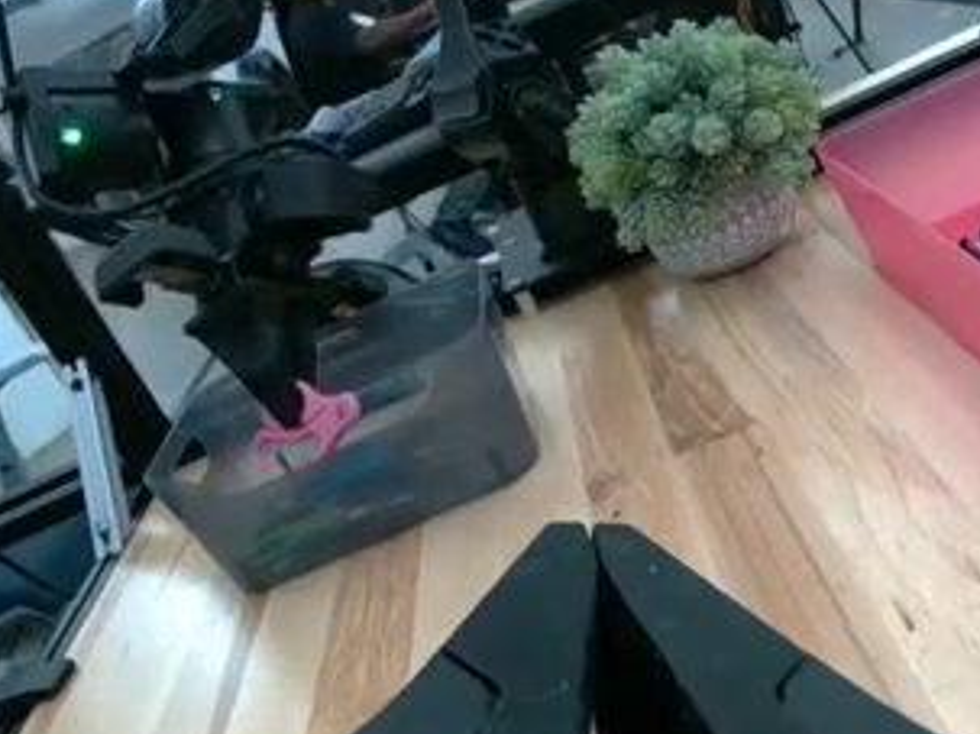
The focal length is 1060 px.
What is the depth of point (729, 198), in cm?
59.3
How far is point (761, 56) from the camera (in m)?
0.582
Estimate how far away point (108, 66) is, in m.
0.575
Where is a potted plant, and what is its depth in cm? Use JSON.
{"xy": [696, 124], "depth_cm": 56.5}
